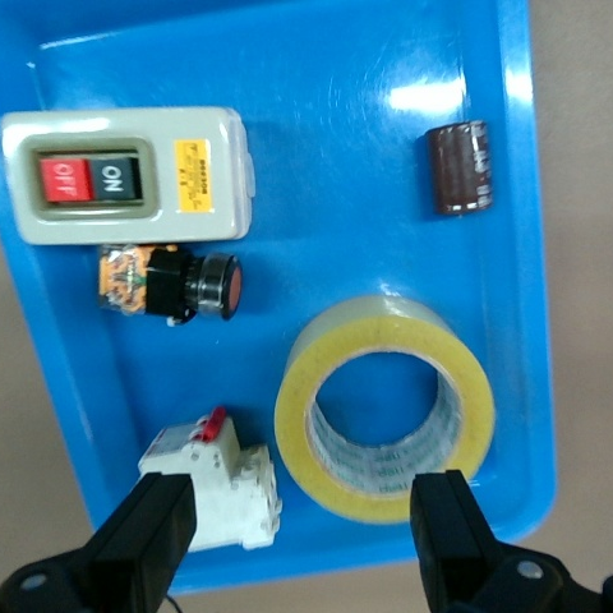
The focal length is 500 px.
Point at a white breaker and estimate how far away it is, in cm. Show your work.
Pixel: (210, 492)
Edges: (182, 425), (258, 546)
Span in the image = sqrt((258 - 182)**2 + (546 - 425)**2) = 143 px
True span ~ 8.1 cm
Distance from the camera = focal length * true span / span in the image = 500 * 8.1 / 143 = 28.3 cm
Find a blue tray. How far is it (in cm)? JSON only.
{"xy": [344, 127], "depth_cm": 25.8}
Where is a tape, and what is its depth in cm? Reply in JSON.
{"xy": [363, 333], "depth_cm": 23.6}
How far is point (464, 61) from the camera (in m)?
0.249
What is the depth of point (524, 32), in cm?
22.3
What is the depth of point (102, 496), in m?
0.274
